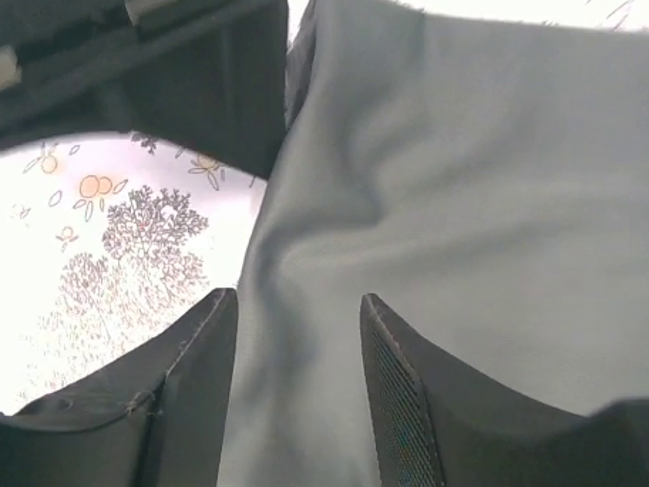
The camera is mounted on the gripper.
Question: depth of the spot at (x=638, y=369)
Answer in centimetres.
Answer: ~22.0 centimetres

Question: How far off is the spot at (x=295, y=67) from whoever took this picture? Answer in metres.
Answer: ~0.262 metres

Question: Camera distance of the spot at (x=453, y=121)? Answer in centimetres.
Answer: ~25.9 centimetres

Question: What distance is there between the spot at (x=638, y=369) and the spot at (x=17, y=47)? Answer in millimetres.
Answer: ~235 millimetres

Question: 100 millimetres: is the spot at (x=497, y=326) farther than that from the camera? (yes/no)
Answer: Yes

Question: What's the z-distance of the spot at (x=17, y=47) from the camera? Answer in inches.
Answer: ~5.1 inches

